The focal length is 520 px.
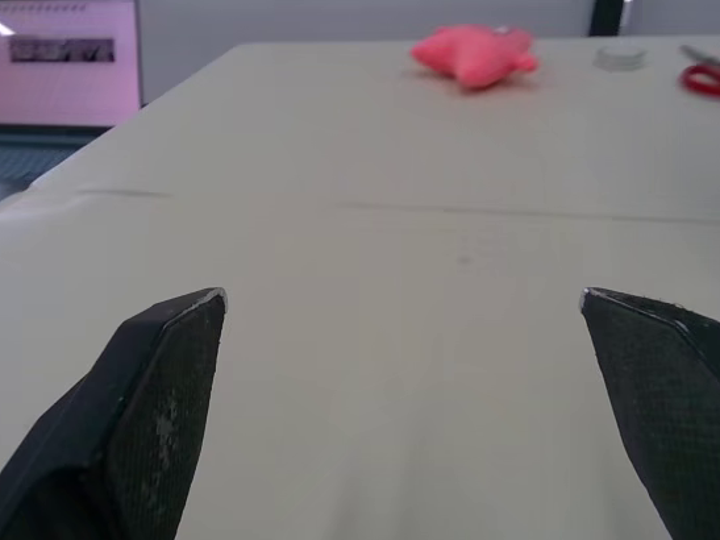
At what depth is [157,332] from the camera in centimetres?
7.2

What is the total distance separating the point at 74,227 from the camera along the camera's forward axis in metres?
0.314

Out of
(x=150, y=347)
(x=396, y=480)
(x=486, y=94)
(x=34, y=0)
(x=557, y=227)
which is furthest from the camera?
(x=34, y=0)

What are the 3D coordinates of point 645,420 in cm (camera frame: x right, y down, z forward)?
(4.4, 2.3, 8.0)

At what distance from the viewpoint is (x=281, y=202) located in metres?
0.318

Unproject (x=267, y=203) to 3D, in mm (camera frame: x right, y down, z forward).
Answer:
(-57, -41, 320)

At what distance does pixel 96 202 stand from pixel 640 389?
346 mm

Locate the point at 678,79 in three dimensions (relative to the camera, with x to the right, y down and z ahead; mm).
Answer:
(287, -171, 458)

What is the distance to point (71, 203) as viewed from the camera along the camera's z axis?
1.124 feet

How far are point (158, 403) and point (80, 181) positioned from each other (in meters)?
0.363

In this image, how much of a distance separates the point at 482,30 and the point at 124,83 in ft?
1.988

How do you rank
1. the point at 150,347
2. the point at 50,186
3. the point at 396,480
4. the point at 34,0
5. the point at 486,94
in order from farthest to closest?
the point at 34,0 > the point at 486,94 > the point at 50,186 > the point at 396,480 > the point at 150,347

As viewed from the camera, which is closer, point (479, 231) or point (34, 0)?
point (479, 231)

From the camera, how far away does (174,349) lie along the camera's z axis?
74mm

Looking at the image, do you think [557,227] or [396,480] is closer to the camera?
[396,480]

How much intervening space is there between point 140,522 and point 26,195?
371 mm

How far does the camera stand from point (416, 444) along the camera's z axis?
0.169m

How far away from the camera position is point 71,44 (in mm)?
813

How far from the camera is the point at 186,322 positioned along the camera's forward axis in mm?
80

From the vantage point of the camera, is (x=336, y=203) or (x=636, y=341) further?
(x=336, y=203)

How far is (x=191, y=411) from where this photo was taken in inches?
3.21

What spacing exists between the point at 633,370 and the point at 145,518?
0.243 feet

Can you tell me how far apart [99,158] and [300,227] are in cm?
21.8
